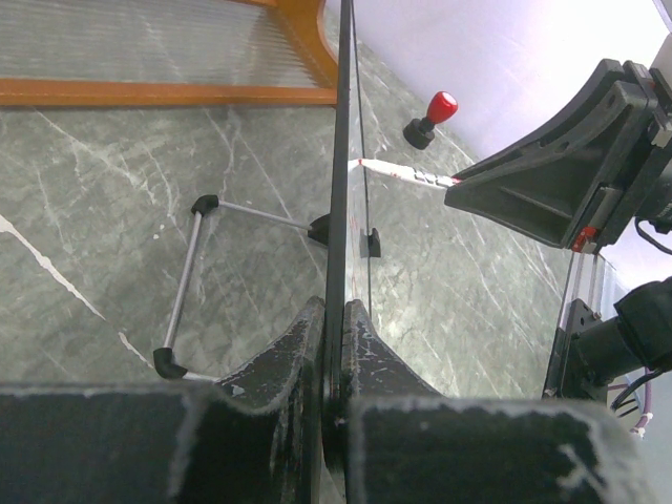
measured depth of the point at x=211, y=144: 42.1 cm
z offset the point at x=382, y=41 from the point at x=606, y=323: 26.4 cm
the point at x=517, y=291/the point at x=620, y=313 farther from lens: the point at x=517, y=291
direct distance the point at x=620, y=313–the point at x=211, y=144: 46.5 cm
the point at x=517, y=291–the point at x=479, y=309 distance: 9.2 cm
the point at x=479, y=309 camera depth: 49.8 cm
distance from camera to the point at x=571, y=229: 27.0 cm
